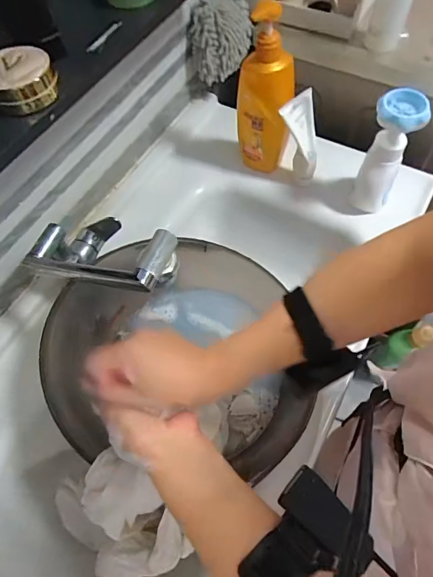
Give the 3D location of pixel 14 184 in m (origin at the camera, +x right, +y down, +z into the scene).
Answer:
(-0.270, -0.138, 0.524)

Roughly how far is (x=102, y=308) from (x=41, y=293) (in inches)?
3.77

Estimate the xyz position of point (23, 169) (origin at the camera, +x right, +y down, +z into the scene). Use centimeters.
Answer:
(-25.8, -15.9, 52.6)

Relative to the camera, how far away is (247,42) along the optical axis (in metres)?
0.745

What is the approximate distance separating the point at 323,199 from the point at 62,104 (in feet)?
1.493

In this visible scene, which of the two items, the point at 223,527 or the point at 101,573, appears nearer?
the point at 223,527

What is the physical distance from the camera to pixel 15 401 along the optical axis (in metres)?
0.567

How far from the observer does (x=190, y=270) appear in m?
0.659

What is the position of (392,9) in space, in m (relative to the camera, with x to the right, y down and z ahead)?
(0.307, -0.483, 0.694)

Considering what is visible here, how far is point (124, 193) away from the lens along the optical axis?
0.709 m

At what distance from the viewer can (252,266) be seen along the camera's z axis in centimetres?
64.3

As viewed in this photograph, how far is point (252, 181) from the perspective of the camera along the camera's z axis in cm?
73.2

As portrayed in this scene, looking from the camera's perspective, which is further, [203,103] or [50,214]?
[203,103]

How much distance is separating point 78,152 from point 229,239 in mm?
294

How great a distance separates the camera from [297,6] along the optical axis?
2.386 feet

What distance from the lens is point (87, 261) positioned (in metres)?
0.568

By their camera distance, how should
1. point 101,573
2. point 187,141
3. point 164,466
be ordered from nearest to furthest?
point 164,466 → point 101,573 → point 187,141

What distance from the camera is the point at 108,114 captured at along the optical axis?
0.616 m

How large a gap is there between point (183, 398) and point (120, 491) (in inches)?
5.49

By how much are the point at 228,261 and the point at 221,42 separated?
0.389 metres

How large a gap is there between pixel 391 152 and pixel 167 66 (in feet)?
1.313

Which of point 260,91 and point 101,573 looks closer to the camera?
point 101,573

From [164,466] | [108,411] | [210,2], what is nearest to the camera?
[164,466]
